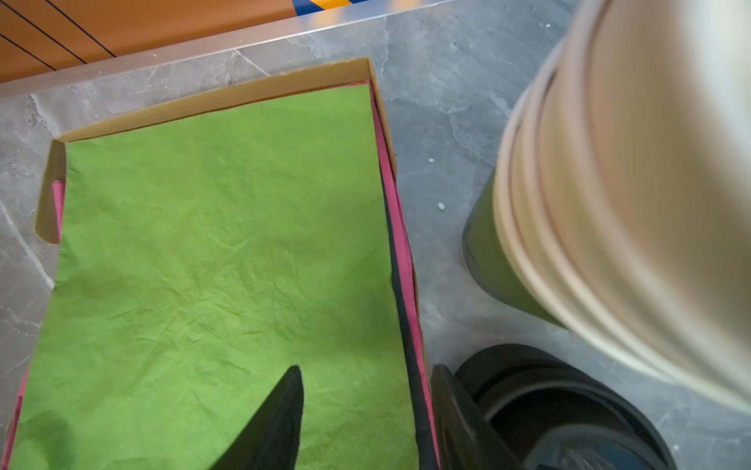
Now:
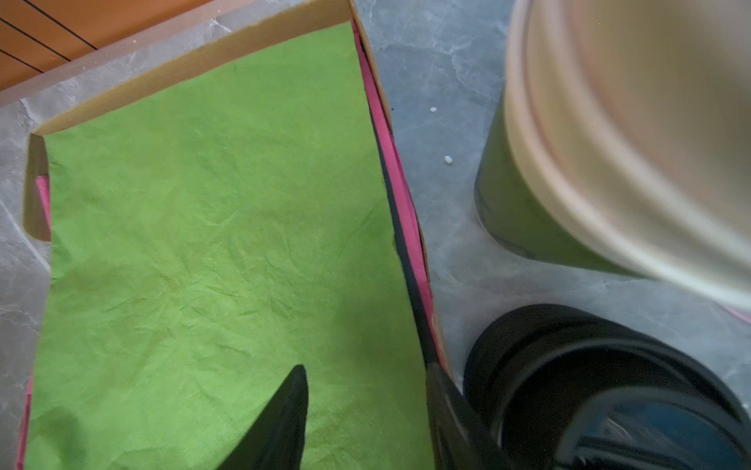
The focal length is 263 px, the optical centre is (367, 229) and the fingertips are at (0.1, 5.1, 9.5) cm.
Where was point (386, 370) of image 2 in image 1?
[376, 395]
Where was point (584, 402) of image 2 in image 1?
[545, 435]
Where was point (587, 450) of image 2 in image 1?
out of view
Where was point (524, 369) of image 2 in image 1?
[497, 401]
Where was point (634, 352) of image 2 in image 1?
[588, 396]
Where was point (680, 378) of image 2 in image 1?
[623, 421]
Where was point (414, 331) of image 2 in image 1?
[403, 361]
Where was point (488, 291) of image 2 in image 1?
[468, 327]
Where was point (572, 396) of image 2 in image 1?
[536, 430]
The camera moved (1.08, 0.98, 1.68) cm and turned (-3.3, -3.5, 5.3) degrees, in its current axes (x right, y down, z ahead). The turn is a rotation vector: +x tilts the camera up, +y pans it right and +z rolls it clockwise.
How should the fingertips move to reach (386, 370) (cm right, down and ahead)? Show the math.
Same point in image 1: (376, 395)
Lens distortion: small
Corrected for the turn = (376, 395) rotated by (3.3, 3.5, -5.3) degrees = (406, 373)
Parallax in x = 406 − 386 = 20 px
Pixels from centre = 406 − 367 = 39 px
Depth = (focal length × move right − pixels from centre × move ahead) ÷ parallax = (263 × 1.08 − 39 × 1.68) ÷ 20 = (284.04 − 65.52) ÷ 20 = 218.52 ÷ 20 = 10.9 cm
Right of the camera ≈ 0.8 cm
Down from the camera ≈ 5.4 cm
From the fingertips = (right, down, depth) − fingertips = (0.8, 5.4, 10.9) − (0.1, 5.1, 9.5) = (0.7, 0.3, 1.4) cm
Between the fingers? maybe
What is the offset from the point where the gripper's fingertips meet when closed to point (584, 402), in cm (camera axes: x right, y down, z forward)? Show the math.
Same point in image 1: (545, 435)
Lens distortion: small
Corrected for the turn = (545, 435) rotated by (3.3, 3.5, -5.3) degrees = (579, 402)
Parallax in x = 579 − 584 = -5 px, too small to triangulate
Estimated depth ≈ 8.6 cm
Right of the camera ≈ 7.1 cm
Down from the camera ≈ 5.2 cm
From the fingertips = (right, down, depth) − fingertips = (7.1, 5.2, 8.6) − (0.1, 5.1, 9.5) = (7.0, 0.1, -0.9) cm
Between the fingers? no
